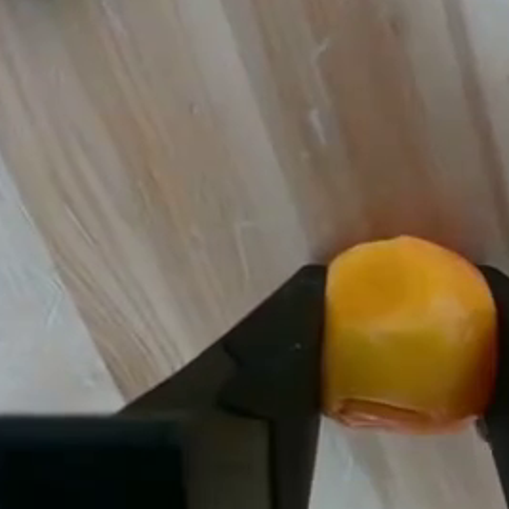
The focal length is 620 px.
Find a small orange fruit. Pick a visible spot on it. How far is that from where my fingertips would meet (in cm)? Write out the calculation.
Where the fingertips would meet: pixel (400, 290), depth ≈ 10.9 cm
Small orange fruit: pixel (408, 326), depth ≈ 8.2 cm
Ahead = object depth − fingertip depth = 8.2 − 10.9 = -2.7 cm
Right of the fingertips ≈ -0.1 cm
Down from the fingertips ≈ 0.0 cm
Distance = √(ahead² + right² + down²) = √((-2.7)² + (-0.1)² + 0.0²) = 2.7 cm
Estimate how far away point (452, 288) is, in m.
0.09
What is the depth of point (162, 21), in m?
0.09
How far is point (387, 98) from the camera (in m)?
0.10
